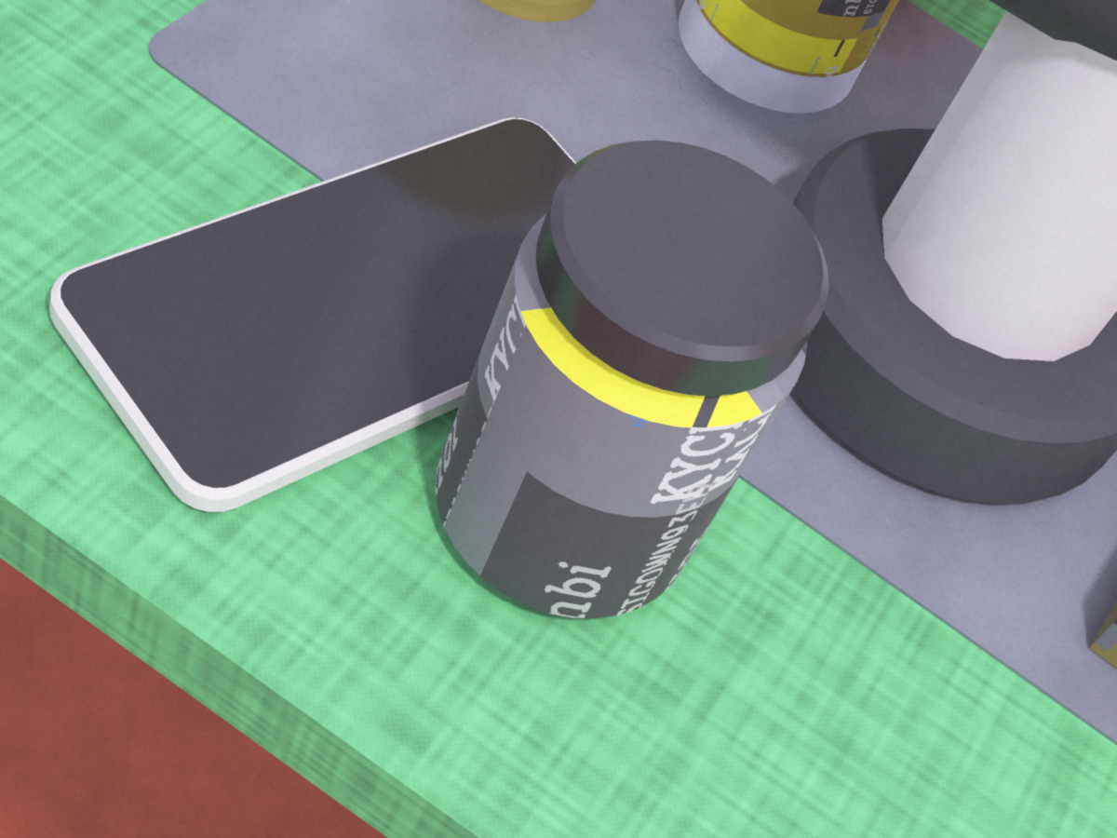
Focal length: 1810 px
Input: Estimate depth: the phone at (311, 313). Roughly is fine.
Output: 441 millimeters
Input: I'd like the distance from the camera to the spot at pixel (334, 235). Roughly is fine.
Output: 458 millimeters
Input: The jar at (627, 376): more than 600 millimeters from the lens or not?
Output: No
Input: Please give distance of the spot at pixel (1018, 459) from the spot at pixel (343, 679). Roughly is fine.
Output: 180 millimeters
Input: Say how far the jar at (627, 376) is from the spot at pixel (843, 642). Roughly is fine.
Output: 117 millimeters
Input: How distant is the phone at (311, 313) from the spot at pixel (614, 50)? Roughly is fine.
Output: 155 millimeters
